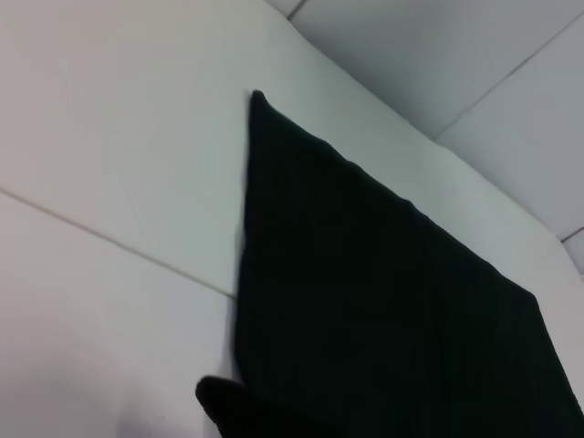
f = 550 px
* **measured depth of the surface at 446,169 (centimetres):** 95
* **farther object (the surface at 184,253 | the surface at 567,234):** surface at 567,234
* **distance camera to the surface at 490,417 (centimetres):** 51
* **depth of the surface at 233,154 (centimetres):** 50
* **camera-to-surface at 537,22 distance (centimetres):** 91
